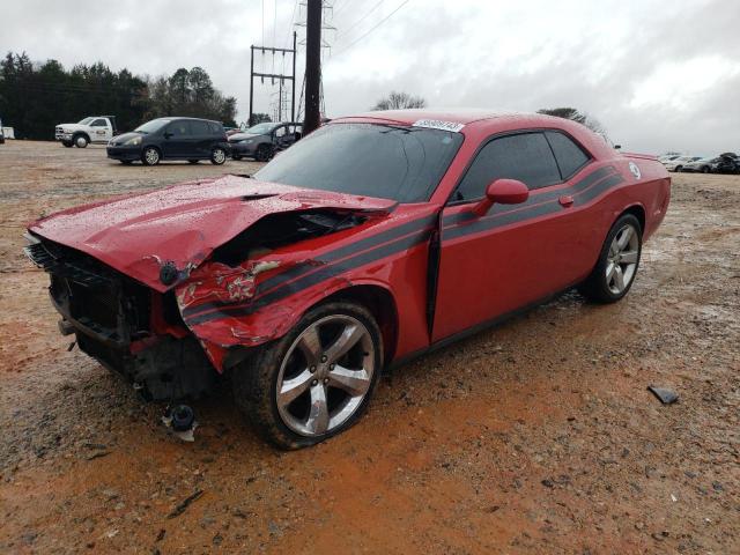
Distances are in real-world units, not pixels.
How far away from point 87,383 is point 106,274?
1.10 m

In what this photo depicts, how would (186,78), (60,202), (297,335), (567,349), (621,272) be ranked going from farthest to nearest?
(186,78) → (60,202) → (621,272) → (567,349) → (297,335)

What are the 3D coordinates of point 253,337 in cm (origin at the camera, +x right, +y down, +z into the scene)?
(-46, 23, 217)

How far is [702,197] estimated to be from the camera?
12.1m

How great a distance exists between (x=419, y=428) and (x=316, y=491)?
27.3 inches

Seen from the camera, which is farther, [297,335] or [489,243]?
[489,243]

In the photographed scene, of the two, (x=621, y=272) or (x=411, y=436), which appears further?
(x=621, y=272)

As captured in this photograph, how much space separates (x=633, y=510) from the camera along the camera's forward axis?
2289mm

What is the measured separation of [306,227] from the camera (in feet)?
8.64

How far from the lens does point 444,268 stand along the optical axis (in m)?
2.92

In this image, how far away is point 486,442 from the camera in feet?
8.98

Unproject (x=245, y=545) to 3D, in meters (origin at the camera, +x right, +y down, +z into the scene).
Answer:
(-0.46, 1.00, 2.07)

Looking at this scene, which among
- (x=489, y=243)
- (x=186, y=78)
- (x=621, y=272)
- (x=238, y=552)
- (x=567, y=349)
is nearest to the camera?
(x=238, y=552)

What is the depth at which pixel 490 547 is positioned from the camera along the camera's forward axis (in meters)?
2.09

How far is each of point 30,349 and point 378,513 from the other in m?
2.68

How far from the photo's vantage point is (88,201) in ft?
30.1

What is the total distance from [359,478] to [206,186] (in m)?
1.95

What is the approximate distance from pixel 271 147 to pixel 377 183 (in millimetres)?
17927

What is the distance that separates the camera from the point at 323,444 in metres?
2.67

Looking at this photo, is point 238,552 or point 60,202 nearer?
point 238,552

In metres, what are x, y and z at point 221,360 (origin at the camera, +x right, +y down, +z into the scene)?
(-0.59, 0.33, 2.21)

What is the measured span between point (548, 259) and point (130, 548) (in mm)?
2869

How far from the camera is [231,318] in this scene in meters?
2.21
